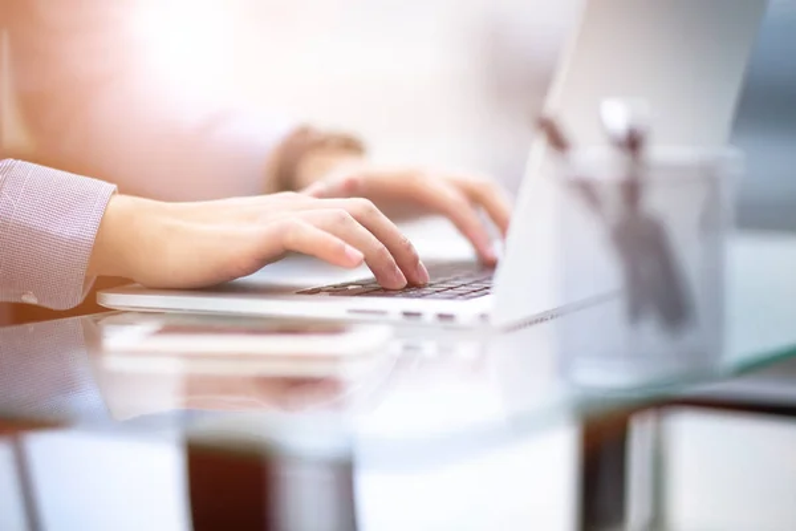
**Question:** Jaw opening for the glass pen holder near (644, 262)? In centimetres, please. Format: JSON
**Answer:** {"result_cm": 7.2}

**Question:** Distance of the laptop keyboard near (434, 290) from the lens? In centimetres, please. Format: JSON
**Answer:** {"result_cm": 71.0}

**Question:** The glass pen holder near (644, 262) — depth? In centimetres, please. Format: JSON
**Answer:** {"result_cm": 61.3}

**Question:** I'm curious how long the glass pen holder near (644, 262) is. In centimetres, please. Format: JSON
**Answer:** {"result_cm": 10.3}

